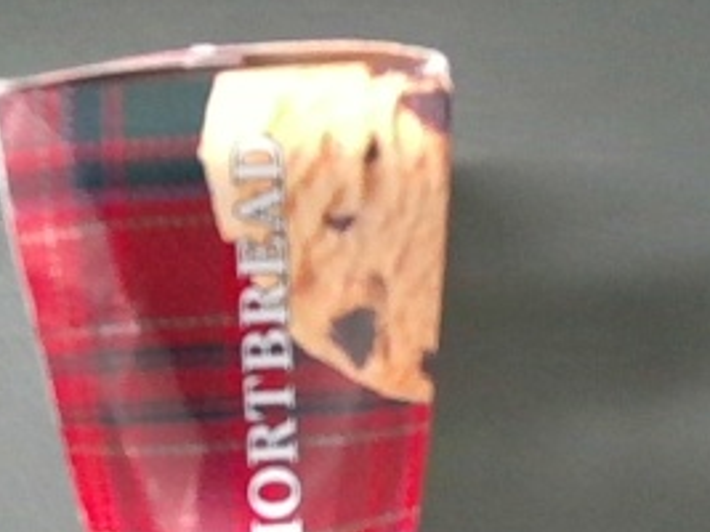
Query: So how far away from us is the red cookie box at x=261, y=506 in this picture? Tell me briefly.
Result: That's 101 mm.
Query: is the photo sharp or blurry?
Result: a bit blurry
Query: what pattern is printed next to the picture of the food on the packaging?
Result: a red tartan pattern
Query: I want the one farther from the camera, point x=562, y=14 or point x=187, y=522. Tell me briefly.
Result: Point x=562, y=14 is farther.
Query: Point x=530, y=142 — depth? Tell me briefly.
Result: 241 mm from the camera.
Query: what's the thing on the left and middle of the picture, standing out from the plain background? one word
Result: box
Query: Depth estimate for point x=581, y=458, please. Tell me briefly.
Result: About 242 mm.
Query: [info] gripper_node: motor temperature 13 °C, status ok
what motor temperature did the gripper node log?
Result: the gripper node logged a motor temperature of 13 °C.
